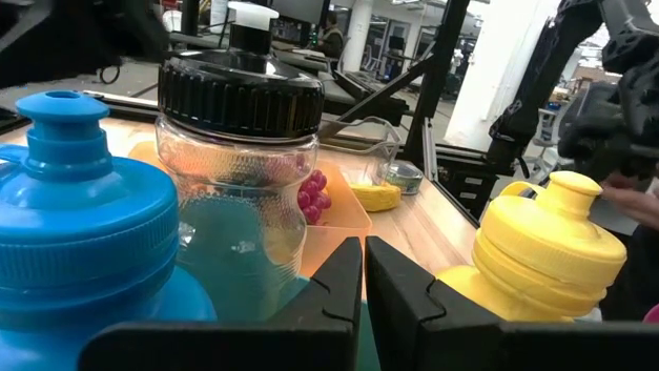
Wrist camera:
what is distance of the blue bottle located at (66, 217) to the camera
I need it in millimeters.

~76 millimeters

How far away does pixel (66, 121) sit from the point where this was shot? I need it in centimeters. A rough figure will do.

~7 centimeters

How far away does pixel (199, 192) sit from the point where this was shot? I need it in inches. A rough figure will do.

~5 inches

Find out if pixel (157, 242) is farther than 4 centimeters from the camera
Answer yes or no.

Yes

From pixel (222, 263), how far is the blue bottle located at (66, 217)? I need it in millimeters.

~77 millimeters

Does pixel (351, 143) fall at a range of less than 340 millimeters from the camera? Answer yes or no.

No

